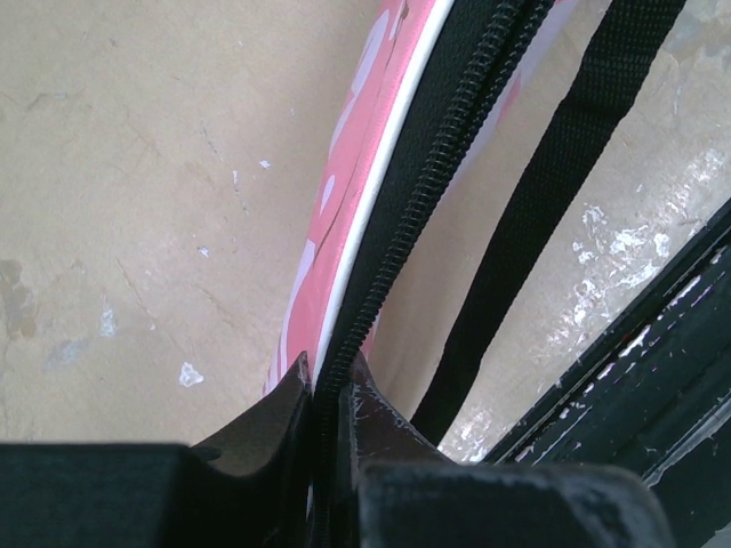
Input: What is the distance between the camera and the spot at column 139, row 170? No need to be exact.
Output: 331 millimetres
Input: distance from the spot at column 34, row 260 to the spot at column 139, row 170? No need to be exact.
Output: 102 millimetres
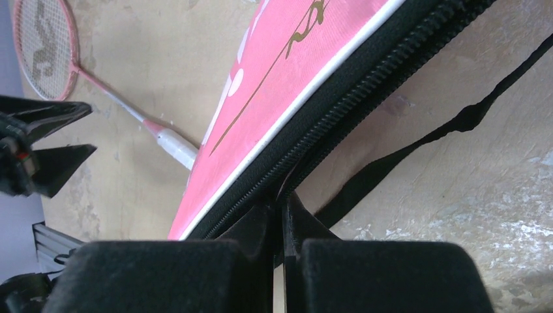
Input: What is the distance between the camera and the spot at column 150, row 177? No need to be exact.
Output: 412 millimetres
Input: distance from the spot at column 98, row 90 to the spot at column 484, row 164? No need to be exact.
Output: 518 millimetres
